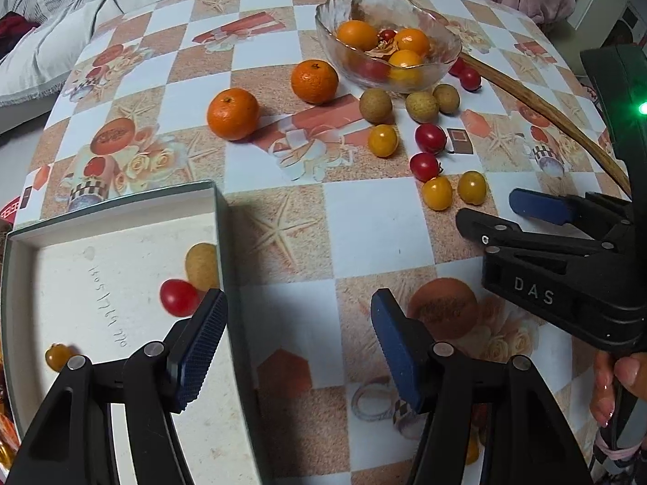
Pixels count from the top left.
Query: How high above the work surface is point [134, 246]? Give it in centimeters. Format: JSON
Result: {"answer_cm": 0.0}
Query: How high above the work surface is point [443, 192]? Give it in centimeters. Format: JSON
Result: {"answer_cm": 1.6}
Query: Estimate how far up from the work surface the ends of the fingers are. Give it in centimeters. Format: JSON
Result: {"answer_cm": 3.2}
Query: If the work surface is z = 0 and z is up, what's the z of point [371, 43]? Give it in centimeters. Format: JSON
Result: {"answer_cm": 2.2}
